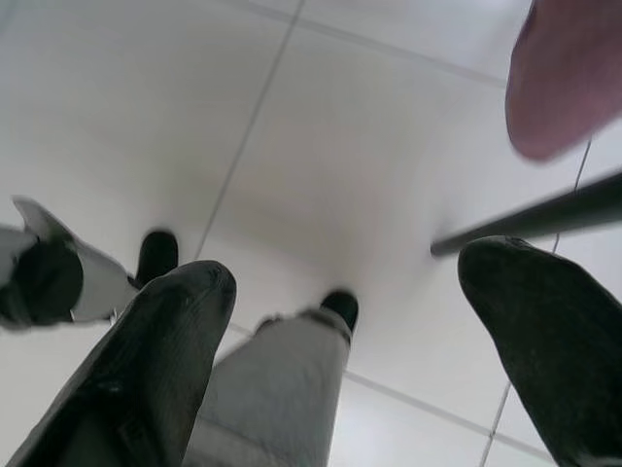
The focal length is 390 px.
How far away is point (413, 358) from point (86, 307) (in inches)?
18.35

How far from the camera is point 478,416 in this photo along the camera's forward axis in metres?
0.600

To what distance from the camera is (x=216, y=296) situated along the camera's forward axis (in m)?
0.089

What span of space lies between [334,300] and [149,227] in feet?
1.166

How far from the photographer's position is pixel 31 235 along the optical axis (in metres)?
0.369

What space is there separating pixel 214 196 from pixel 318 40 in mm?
337

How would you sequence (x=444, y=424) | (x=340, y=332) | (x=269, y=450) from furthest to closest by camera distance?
(x=444, y=424) → (x=340, y=332) → (x=269, y=450)

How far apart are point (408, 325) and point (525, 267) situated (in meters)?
0.580

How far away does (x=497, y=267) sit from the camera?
87mm

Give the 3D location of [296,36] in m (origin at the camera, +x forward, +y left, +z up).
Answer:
(0.719, 0.026, 0.347)

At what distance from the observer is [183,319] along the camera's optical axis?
7.4 centimetres

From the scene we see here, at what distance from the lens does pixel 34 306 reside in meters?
0.354

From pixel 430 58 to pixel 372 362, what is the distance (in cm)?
52.2

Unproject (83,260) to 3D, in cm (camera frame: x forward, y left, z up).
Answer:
(41.3, 23.9, -3.5)

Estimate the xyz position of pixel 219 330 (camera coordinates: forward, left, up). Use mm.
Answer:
(92, 22, -24)

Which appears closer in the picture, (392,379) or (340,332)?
(340,332)

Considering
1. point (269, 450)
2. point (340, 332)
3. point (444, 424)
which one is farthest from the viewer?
point (444, 424)

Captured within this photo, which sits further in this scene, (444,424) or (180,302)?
(444,424)

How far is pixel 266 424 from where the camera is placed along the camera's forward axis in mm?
140

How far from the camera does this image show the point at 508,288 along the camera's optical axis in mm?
82

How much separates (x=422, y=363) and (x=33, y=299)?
0.523 meters

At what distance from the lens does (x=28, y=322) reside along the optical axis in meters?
0.353

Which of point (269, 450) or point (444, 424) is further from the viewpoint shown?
point (444, 424)
